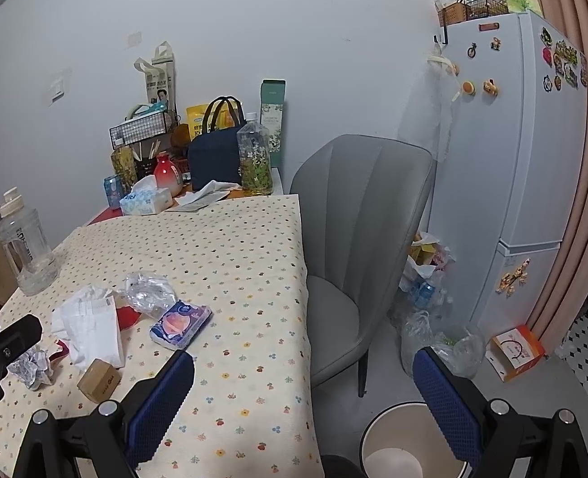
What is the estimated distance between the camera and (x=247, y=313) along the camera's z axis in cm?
34.6

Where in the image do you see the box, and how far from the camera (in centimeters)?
[99, 381], 21.3 centimeters

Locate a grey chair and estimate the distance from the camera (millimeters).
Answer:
[361, 240], 754 millimeters

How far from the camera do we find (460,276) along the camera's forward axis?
3.446 ft

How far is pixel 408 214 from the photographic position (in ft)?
1.783

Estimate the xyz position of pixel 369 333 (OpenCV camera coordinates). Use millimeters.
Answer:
(190, 233, 646)

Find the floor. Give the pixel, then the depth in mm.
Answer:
[386,376], 1001 mm

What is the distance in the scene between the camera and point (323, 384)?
99.9 cm

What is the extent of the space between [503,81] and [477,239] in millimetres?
629

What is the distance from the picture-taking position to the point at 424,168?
567 millimetres

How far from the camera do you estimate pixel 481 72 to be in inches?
27.82

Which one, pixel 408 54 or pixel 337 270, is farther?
pixel 408 54

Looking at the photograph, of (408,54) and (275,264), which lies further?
(408,54)

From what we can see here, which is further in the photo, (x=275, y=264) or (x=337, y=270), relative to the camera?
(x=337, y=270)

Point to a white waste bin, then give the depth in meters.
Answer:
(410,452), 0.537 meters

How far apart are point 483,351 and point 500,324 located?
32.9 cm

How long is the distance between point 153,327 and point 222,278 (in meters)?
0.142

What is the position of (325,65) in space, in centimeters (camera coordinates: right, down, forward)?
(12.2, -71.8, 97.2)

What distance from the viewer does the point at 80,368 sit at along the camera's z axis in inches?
9.65

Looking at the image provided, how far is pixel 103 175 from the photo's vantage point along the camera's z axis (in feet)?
3.498

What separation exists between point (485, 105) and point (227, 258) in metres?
1.004
